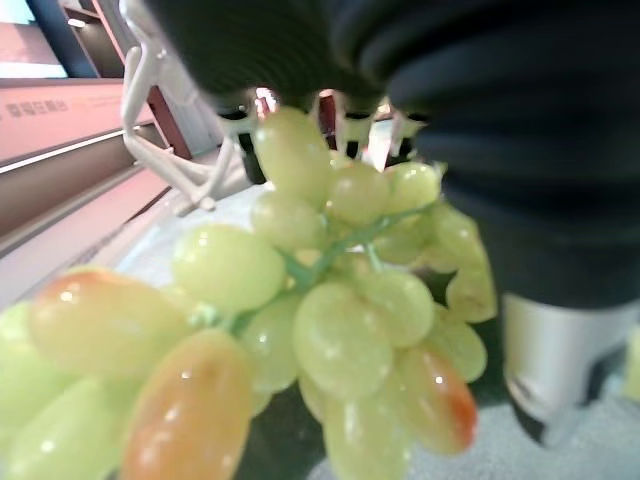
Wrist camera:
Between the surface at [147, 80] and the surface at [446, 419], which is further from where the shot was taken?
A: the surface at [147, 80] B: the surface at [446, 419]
A
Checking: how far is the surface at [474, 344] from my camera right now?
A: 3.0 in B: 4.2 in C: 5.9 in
B
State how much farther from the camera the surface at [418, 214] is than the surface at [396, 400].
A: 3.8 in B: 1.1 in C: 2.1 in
B
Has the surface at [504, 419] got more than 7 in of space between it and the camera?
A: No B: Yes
A
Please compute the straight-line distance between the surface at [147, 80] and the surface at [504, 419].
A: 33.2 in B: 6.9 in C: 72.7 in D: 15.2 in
D
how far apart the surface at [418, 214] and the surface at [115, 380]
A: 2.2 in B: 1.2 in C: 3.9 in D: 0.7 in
C
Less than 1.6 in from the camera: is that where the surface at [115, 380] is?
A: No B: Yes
A
